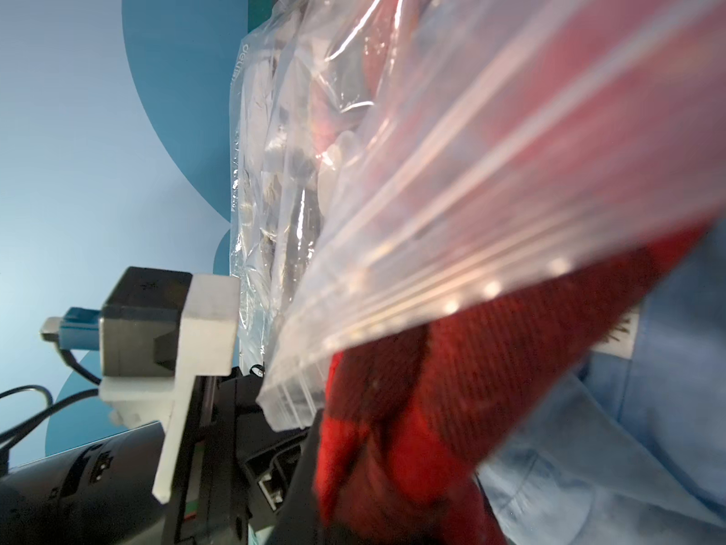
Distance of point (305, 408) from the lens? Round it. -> 6 inches
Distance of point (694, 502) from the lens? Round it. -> 5 inches
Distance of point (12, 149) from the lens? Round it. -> 18 inches
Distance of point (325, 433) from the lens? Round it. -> 2 inches
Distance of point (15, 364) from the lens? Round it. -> 21 inches
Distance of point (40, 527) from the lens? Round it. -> 5 inches
